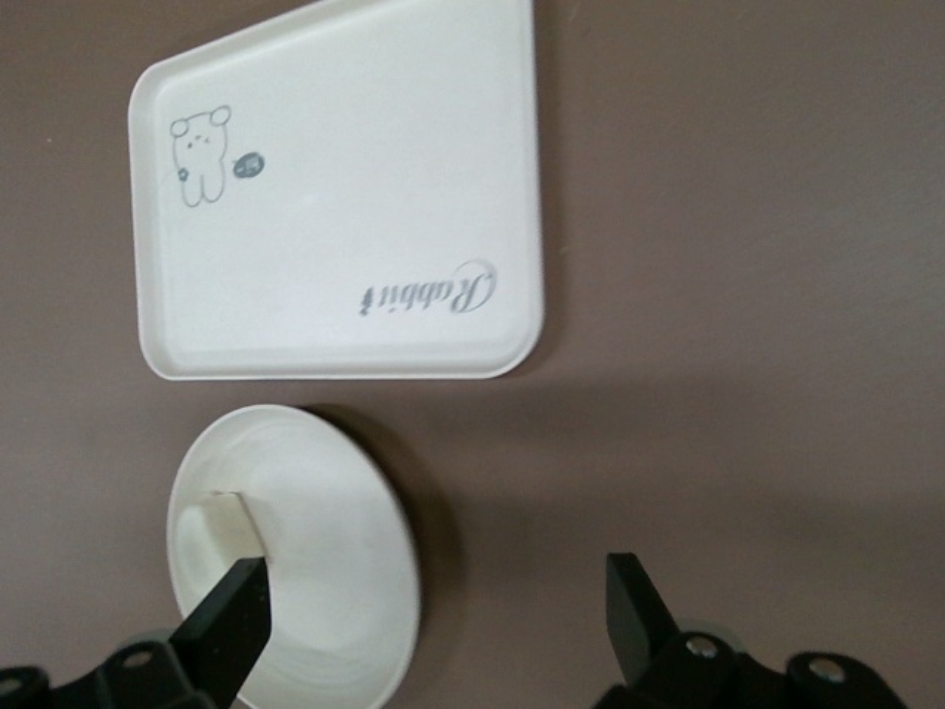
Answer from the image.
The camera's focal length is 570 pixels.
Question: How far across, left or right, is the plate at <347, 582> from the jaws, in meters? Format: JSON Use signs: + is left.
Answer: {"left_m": 0.065}

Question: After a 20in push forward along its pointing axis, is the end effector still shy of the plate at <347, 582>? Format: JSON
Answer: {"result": false}

